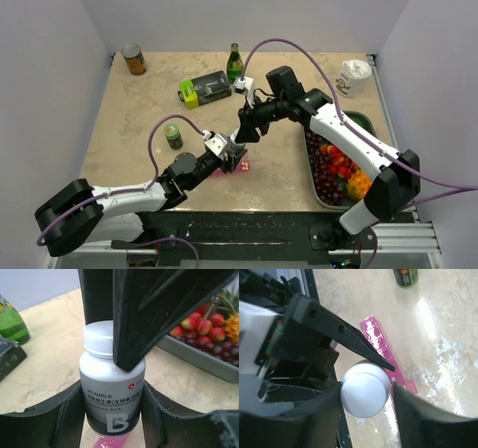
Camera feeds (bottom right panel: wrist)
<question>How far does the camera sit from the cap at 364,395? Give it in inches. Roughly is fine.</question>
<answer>I'd estimate 5 inches.</answer>
